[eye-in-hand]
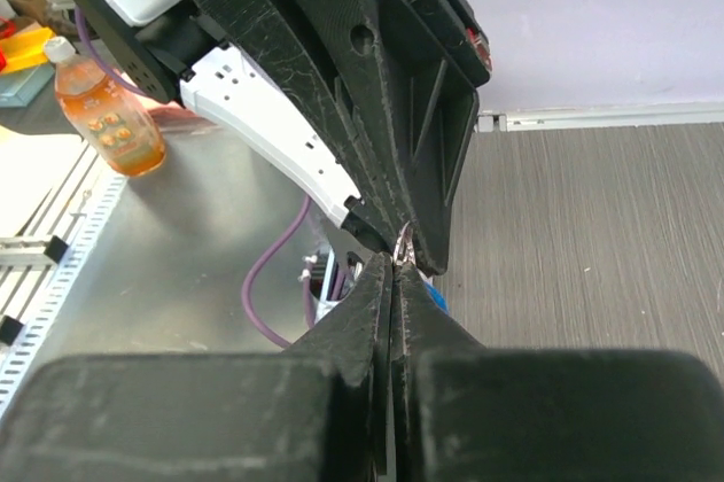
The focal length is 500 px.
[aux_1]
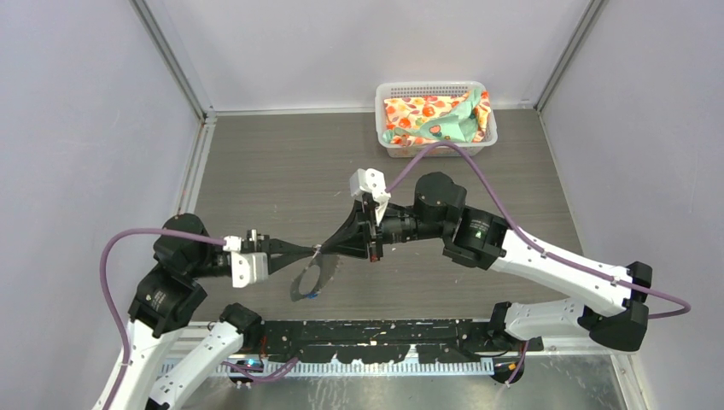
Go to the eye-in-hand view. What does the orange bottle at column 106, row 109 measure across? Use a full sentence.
Edge to edge, the orange bottle at column 106, row 109 spans 0.080 m.

